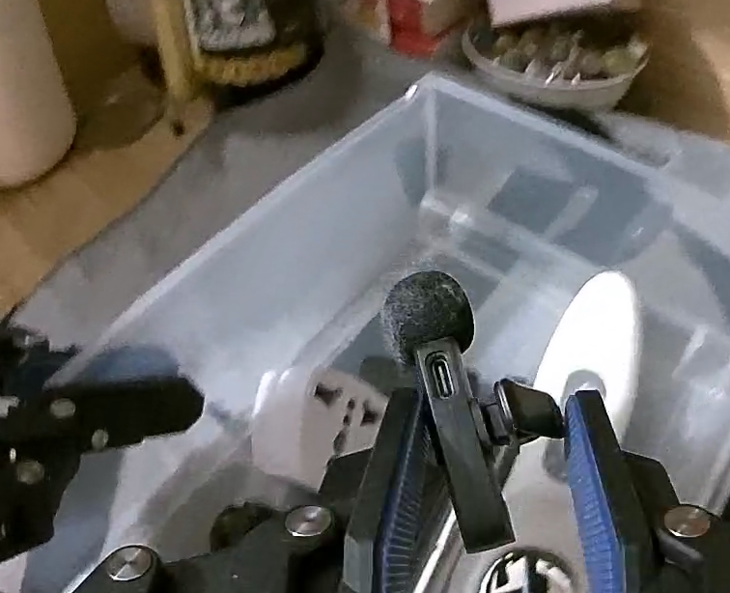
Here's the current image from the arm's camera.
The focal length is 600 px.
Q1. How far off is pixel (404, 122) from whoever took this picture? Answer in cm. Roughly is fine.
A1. roughly 22 cm

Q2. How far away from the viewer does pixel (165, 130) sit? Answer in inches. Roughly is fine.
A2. roughly 15 in

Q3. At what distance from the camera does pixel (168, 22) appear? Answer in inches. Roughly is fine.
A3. roughly 14 in

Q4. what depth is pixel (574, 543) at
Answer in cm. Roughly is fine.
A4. roughly 15 cm

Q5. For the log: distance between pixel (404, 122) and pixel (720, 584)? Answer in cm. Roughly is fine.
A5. roughly 20 cm

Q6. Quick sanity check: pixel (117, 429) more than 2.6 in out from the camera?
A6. yes

